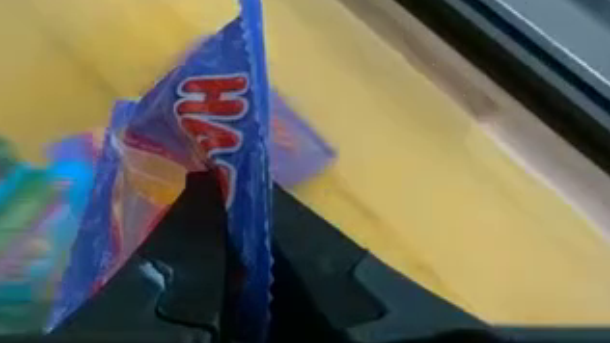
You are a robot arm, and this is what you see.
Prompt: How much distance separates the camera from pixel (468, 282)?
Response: 25 cm

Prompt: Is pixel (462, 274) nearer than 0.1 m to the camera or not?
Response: no

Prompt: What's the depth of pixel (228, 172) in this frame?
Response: 9 cm

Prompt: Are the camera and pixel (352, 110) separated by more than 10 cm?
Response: yes

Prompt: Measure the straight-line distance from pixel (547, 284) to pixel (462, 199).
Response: 4 cm

